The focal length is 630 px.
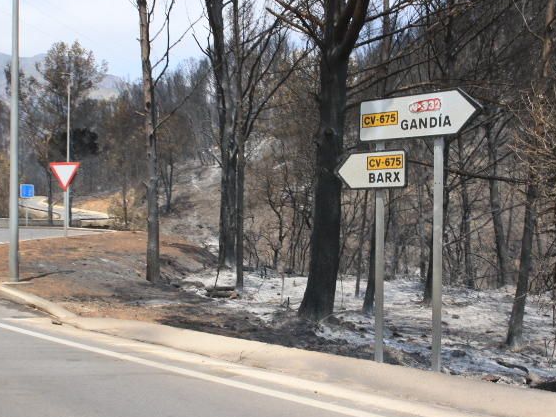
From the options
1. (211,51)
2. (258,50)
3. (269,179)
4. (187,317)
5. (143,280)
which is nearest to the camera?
(187,317)

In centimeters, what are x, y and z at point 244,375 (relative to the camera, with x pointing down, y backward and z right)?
(175, -664, -35)

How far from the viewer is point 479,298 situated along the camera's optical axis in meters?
21.1

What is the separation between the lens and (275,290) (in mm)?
20187

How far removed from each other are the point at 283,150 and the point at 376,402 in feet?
95.1

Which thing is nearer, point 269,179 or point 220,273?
point 220,273

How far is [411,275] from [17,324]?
25.6 metres

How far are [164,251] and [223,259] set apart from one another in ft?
8.05

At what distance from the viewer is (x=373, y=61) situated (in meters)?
20.1

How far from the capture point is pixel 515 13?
686 inches

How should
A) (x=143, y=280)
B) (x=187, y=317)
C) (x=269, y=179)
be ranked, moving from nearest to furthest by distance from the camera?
(x=187, y=317)
(x=143, y=280)
(x=269, y=179)

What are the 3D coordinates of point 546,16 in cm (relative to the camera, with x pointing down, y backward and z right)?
(-444, -1440, 621)

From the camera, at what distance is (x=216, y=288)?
17769 mm

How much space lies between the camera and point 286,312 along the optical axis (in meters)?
13.5

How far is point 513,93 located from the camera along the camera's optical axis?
45.8 ft

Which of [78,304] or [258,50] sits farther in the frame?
[258,50]

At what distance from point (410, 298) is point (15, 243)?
42.0 ft

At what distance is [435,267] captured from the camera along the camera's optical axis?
6.11m

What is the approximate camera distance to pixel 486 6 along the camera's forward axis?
16.2 metres

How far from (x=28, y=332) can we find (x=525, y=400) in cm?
659

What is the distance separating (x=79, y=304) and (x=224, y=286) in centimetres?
797

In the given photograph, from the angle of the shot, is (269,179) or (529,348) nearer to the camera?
(529,348)

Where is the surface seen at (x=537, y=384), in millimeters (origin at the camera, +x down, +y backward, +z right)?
(2075, -7349, 3060)
